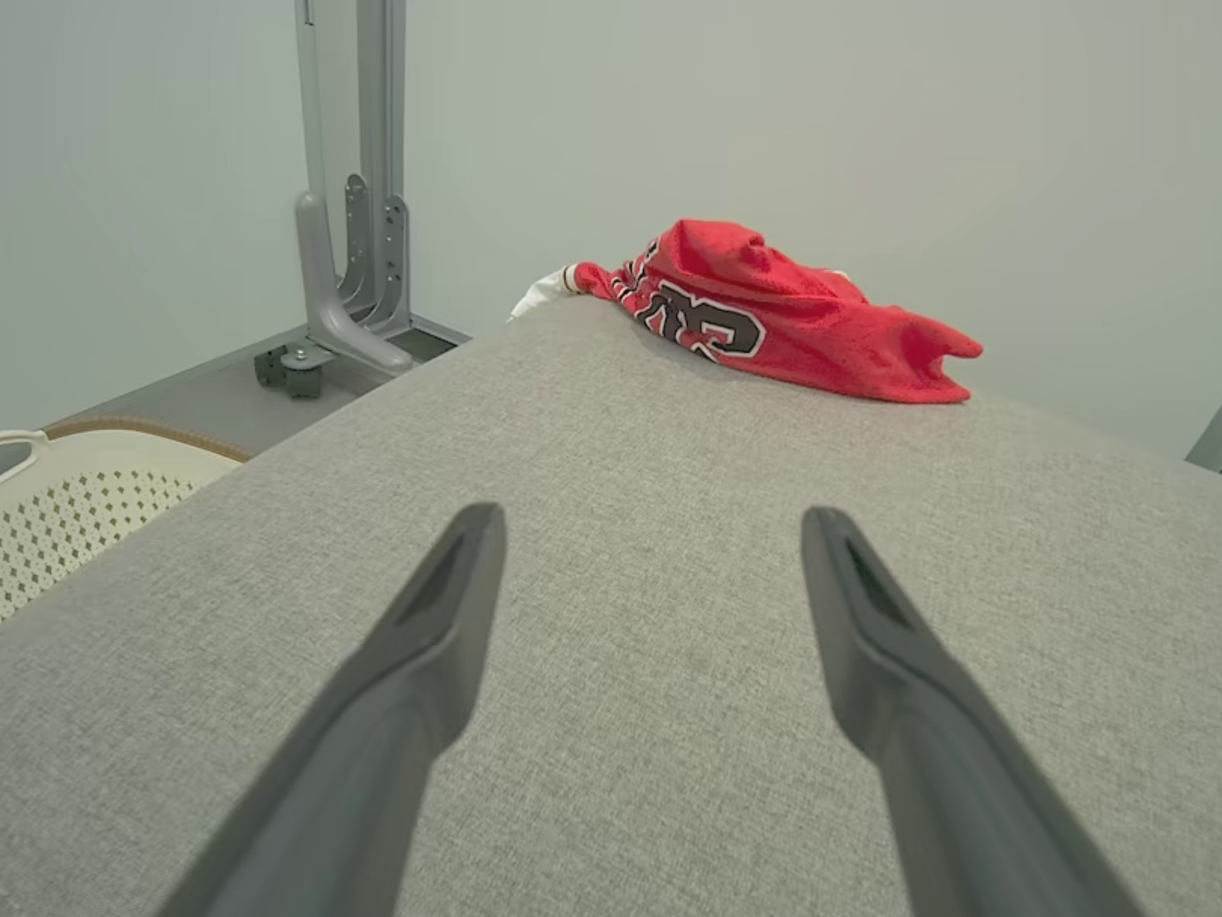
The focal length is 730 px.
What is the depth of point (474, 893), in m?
0.184
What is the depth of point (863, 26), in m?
0.656
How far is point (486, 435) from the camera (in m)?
0.337
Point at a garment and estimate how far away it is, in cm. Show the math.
Position in the image: (774, 318)
Edges: (738, 370), (768, 244)
Span in the image = sqrt((768 - 738)^2 + (370 - 244)^2) = 130 px
Real span: about 7.4 cm
Depth = focal length * real span / span in the image = 730 * 7.4 / 130 = 41.6 cm
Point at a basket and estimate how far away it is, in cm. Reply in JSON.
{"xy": [29, 522], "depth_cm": 59.9}
